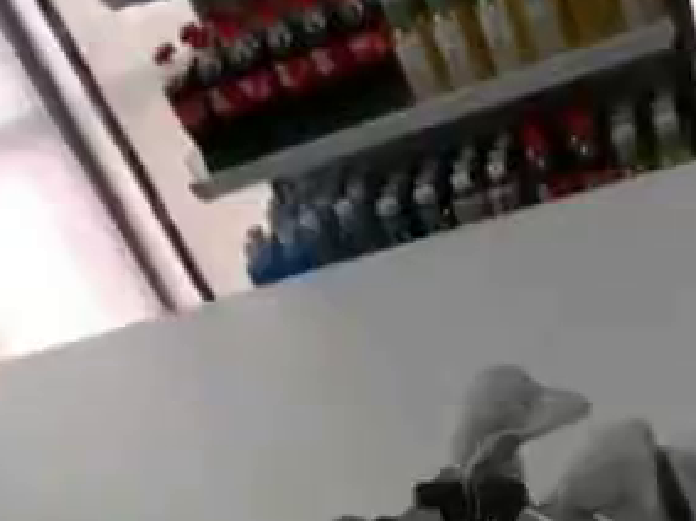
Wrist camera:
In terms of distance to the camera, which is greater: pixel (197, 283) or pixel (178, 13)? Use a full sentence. Of the pair pixel (197, 283) and pixel (178, 13), the one farther out is pixel (178, 13).
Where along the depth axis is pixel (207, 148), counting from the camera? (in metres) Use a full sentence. The distance from the camera to pixel (207, 148) is 1.57 metres.
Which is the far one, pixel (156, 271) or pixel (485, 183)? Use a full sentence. Seen from the camera, of pixel (156, 271) and pixel (485, 183) the further one is pixel (156, 271).
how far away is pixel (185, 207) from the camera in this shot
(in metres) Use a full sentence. From the viewpoint of this photo, pixel (185, 207) is 2.36 metres away.
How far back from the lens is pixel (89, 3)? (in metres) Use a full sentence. Pixel (89, 3) is at a depth of 2.17 metres.
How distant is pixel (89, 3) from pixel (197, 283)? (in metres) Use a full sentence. Pixel (89, 3) lies at a distance from pixel (197, 283) of about 0.99 metres.
